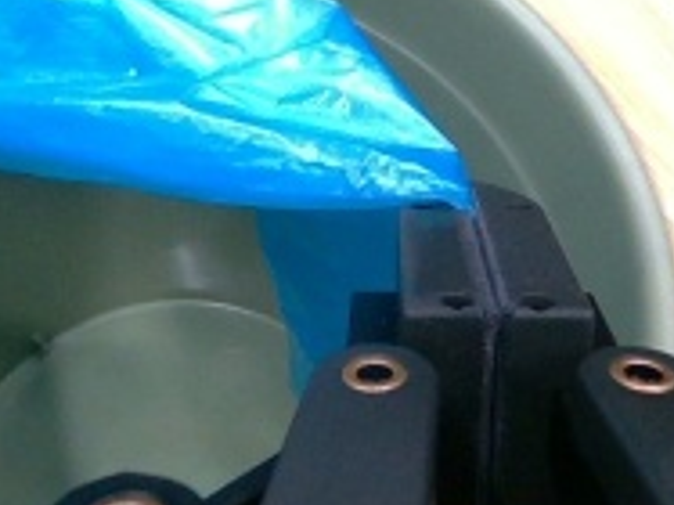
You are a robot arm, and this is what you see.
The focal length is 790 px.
Distance of the surface at (383, 88) from the lens?
Answer: 121mm
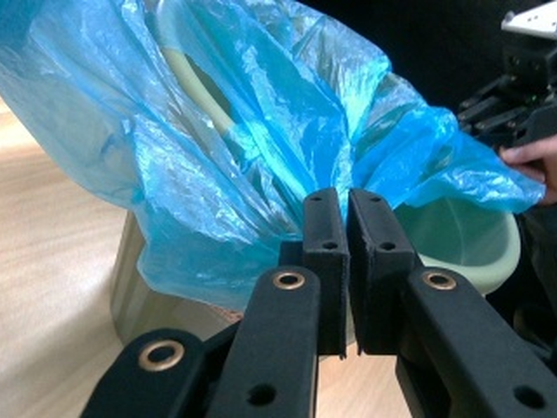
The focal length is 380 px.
Distance of the surface at (46, 262) from the lens?
Answer: 272mm
